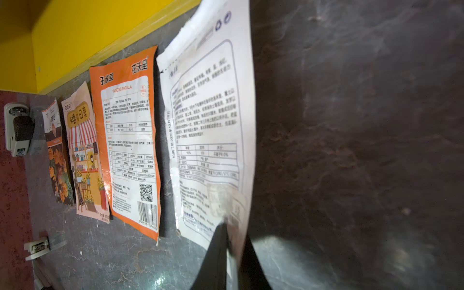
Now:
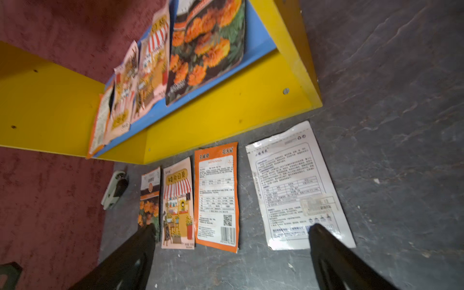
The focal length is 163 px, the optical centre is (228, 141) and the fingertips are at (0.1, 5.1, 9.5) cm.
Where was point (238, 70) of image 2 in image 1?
out of view
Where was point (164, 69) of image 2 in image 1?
out of view
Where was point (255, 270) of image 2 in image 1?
[184, 270]
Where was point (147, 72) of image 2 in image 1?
out of view
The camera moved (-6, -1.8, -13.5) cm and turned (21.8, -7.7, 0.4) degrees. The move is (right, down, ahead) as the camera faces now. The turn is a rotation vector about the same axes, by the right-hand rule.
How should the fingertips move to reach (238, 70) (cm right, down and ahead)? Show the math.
Same point in image 1: out of view, so can't triangulate
Estimated depth ≈ 14.0 cm
Right of the camera ≈ 0.8 cm
Down from the camera ≈ -5.7 cm
From the fingertips = (right, down, depth) − fingertips = (0.8, -5.7, 14.0) − (0.1, 5.1, 9.5) = (0.7, -10.8, 4.5) cm
Between the fingers? no
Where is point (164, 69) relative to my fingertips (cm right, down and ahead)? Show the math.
Same point in image 1: out of view, so can't triangulate
Estimated depth ≈ 22.6 cm
Right of the camera ≈ -8.9 cm
Down from the camera ≈ -9.4 cm
From the fingertips = (right, down, depth) − fingertips = (-8.9, -9.4, 22.6) − (0.1, 5.1, 9.5) = (-9.0, -14.5, 13.1) cm
Between the fingers? no
